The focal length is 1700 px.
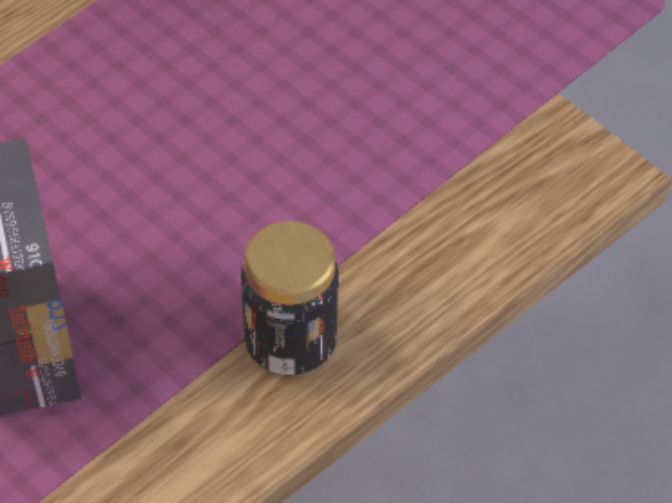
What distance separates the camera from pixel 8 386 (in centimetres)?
104.6

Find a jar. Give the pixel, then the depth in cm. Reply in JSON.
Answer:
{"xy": [290, 297], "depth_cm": 102.1}

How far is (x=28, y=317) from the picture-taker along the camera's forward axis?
39.16 inches

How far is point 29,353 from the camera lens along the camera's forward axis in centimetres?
102.5

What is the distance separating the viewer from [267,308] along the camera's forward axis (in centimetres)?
103.3

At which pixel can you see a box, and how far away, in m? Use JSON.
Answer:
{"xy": [2, 277], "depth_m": 0.958}

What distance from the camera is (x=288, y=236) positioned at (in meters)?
1.041

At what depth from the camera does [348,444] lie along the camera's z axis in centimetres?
108.6

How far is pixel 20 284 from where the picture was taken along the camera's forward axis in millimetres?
968
